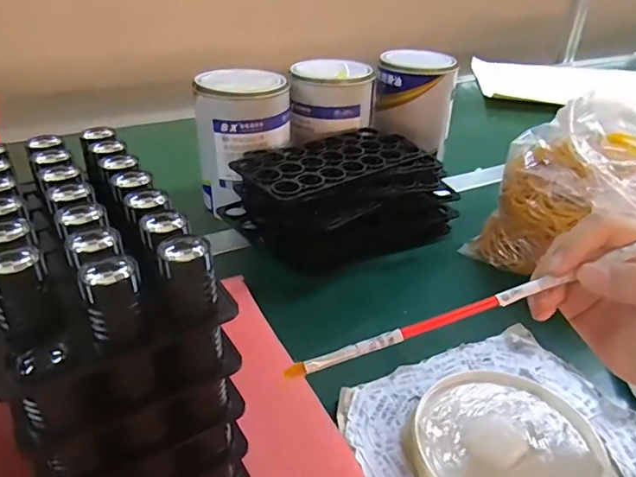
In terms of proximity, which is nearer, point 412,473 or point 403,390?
point 412,473

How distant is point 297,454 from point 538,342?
8.87 inches

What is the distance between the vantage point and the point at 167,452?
0.26 metres

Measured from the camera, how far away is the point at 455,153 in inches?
40.81

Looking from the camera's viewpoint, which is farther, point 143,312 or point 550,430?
point 550,430

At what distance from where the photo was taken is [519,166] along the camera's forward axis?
1.608 ft

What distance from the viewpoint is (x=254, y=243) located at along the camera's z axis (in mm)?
497

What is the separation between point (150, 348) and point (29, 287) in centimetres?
5.6

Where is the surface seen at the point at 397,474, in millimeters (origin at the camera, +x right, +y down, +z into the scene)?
(51, 151, 320)

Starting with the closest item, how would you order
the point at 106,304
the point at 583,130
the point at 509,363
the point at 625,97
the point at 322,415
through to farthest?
the point at 106,304 < the point at 322,415 < the point at 509,363 < the point at 583,130 < the point at 625,97

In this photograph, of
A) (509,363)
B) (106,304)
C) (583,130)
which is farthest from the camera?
(583,130)

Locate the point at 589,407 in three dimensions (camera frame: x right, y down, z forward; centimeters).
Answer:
(20.0, 12.4, 36.7)

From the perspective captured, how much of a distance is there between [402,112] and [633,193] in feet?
1.10

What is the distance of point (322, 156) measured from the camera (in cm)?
52.3

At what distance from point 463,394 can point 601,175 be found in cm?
22.9

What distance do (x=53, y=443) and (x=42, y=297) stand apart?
64mm

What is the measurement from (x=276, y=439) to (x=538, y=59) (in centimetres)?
150.3

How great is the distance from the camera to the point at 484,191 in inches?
26.92

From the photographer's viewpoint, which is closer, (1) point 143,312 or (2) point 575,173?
(1) point 143,312

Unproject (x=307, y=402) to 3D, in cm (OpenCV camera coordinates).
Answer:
(-0.8, 11.6, 35.5)

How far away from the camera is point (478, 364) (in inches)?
15.80

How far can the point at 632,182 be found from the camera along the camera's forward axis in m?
0.43

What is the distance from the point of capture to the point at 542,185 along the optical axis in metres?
0.46
